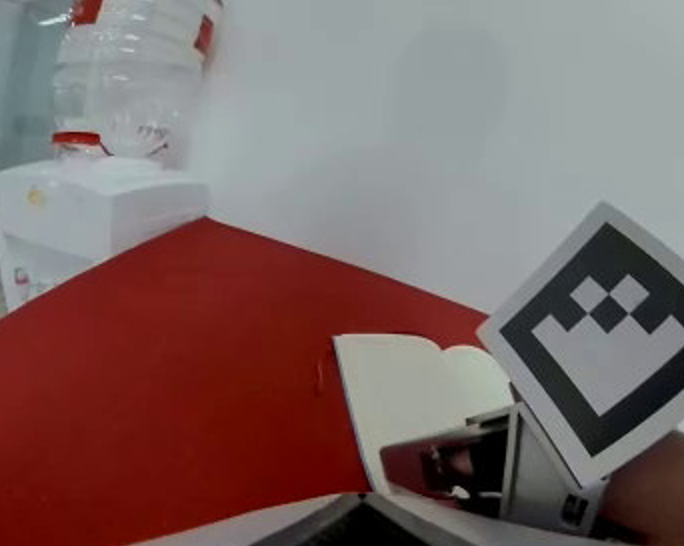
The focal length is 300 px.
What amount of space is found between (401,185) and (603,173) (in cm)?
46.8

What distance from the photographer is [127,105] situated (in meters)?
0.418

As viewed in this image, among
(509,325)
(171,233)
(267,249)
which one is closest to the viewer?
(509,325)

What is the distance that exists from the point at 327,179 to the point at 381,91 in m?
0.199

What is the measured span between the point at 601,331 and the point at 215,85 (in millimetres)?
720

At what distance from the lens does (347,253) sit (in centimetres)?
64.9

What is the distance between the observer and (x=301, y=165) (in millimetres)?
608

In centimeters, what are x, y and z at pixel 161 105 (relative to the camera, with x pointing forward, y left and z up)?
(48.1, 31.1, 30.6)

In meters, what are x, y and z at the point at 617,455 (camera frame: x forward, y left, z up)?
(0.050, -0.071, -0.042)

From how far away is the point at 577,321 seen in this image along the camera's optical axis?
7.4 cm

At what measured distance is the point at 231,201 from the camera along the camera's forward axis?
63.3 cm

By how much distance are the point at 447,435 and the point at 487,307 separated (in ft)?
2.020

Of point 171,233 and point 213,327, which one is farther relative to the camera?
point 171,233

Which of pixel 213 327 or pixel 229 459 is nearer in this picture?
pixel 229 459

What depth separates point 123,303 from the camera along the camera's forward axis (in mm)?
273

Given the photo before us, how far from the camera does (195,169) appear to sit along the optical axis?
0.615 meters

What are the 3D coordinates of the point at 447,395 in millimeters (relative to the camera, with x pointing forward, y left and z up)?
(287, -111, -126)

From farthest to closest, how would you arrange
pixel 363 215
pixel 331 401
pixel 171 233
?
pixel 363 215 > pixel 171 233 > pixel 331 401

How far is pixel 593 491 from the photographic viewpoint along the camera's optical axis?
0.172 ft

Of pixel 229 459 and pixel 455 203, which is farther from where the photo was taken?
pixel 455 203

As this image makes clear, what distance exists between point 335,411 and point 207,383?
104mm

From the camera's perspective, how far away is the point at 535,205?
1.946ft

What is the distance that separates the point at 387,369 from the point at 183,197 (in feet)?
1.542
